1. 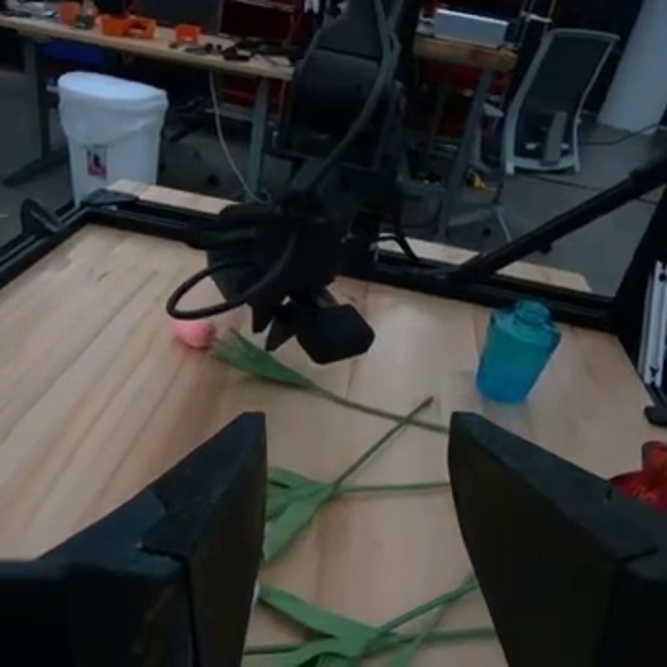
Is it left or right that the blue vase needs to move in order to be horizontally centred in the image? left
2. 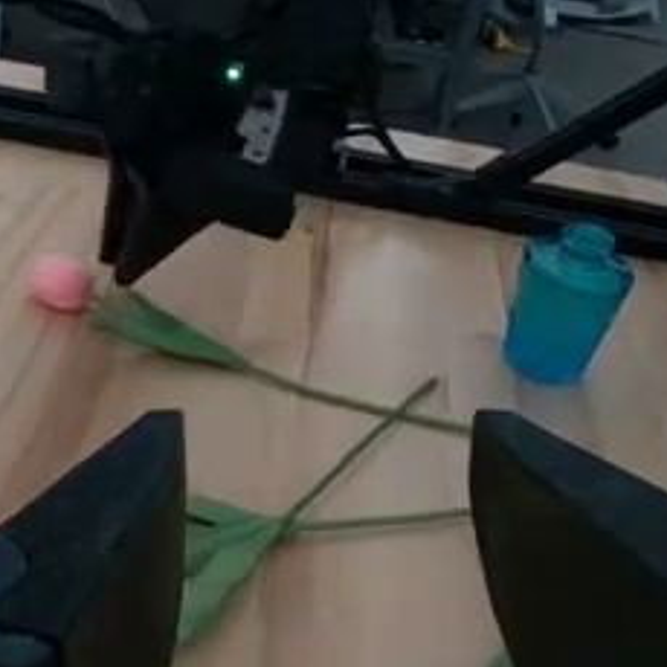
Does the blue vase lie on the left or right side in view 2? right
